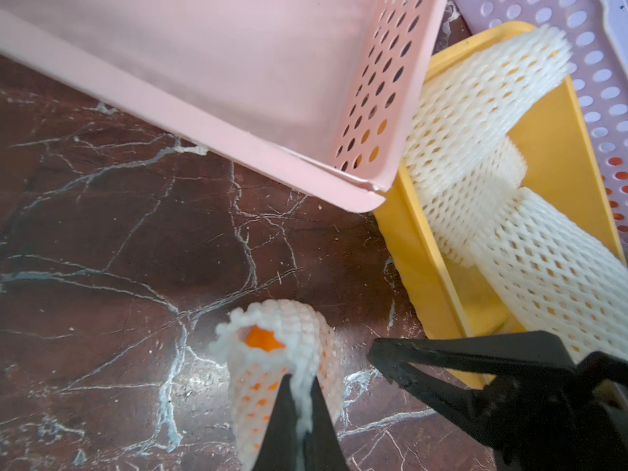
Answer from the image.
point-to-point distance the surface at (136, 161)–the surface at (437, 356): 7.8in.
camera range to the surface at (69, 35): 5.7in.
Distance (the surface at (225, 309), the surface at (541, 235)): 8.7in.
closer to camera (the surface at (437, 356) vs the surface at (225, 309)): The surface at (437, 356).
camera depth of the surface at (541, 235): 7.5in.
